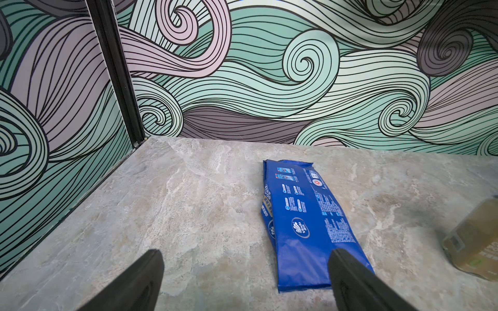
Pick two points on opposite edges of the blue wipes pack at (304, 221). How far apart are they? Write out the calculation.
Real size ≈ 11.1 cm
Edge pixels: (267, 230), (343, 213)
Size in the image = √((343 − 267)² + (230 − 213)²) = 78 px
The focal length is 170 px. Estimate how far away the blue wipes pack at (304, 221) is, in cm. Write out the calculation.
Distance from the camera = focal length × real size / size in the image = 170 × 11.1 / 78 = 24.2 cm
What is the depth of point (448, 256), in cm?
23.8
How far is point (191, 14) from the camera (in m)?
0.376
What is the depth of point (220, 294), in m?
0.189
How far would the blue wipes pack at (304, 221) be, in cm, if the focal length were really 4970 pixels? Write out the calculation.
Distance from the camera = focal length × real size / size in the image = 4970 × 11.1 / 78 = 707.3 cm
